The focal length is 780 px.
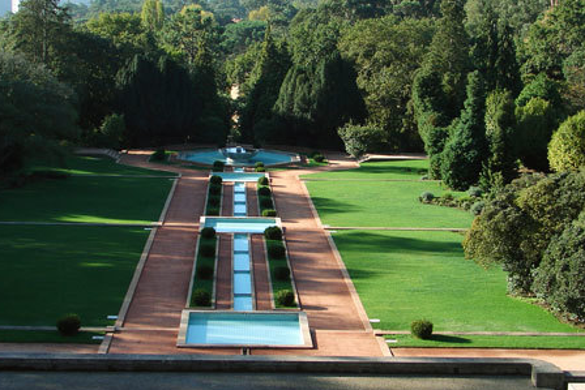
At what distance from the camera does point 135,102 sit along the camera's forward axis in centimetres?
6281

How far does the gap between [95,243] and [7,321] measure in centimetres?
997

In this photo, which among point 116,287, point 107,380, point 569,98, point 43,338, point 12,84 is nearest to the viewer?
point 107,380

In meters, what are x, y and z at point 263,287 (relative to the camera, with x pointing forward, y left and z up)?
(26.85, 1.02, -3.20)

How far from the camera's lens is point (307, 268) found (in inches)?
1159

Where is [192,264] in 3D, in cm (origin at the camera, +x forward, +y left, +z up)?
(2947, 381, -264)

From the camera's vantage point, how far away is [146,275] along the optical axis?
27.3m

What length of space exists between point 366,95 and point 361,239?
111 feet

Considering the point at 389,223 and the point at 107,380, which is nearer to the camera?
the point at 107,380

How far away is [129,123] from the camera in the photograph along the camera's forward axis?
63.0 metres

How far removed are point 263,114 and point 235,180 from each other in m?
20.5

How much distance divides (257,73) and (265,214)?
117 ft

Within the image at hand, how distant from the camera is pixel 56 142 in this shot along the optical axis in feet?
145

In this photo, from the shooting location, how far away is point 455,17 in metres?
62.8

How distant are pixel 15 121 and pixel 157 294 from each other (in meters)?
22.3

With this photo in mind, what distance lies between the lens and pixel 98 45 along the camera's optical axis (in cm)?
6556

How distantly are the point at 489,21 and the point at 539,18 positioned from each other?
1383 cm

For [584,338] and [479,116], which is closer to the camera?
[584,338]

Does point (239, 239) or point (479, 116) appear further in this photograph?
point (479, 116)

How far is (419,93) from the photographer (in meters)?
57.0

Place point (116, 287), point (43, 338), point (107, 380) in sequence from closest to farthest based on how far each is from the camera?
point (107, 380) → point (43, 338) → point (116, 287)

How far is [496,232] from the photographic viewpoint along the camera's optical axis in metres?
26.0

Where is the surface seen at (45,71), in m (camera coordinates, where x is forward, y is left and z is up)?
(48.06, 15.56, 7.81)
